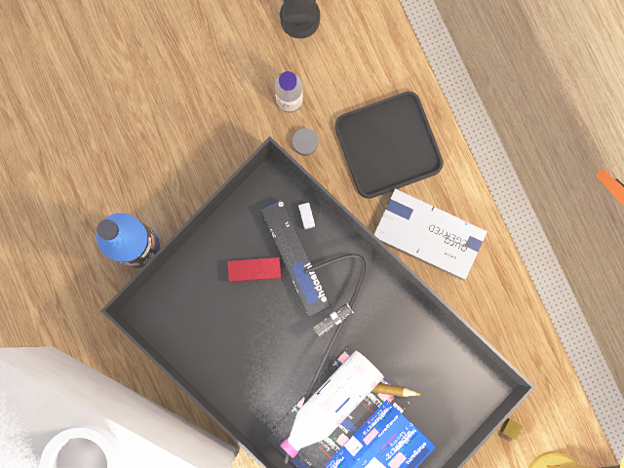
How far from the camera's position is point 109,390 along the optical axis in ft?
5.81

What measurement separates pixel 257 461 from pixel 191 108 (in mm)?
629

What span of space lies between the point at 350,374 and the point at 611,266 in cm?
83.7

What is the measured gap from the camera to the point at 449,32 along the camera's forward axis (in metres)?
2.84

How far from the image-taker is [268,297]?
6.343 feet

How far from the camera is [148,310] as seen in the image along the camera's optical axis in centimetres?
193.1

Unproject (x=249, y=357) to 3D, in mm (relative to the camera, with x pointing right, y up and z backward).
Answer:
(-109, -214, -1923)

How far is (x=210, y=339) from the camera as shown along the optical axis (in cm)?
192.6

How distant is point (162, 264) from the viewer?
6.331ft

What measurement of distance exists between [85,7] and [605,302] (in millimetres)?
1331

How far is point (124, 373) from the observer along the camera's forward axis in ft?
6.31

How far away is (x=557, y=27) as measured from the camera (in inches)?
80.19

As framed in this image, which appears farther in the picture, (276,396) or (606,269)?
(606,269)

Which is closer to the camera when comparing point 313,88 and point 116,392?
point 116,392

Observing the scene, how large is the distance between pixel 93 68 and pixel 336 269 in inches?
22.13

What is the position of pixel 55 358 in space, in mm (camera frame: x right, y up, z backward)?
(-417, -202, -1799)

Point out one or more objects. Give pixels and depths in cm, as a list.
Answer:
- block [306, 215]: 192.1 cm

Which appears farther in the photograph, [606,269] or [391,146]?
[606,269]
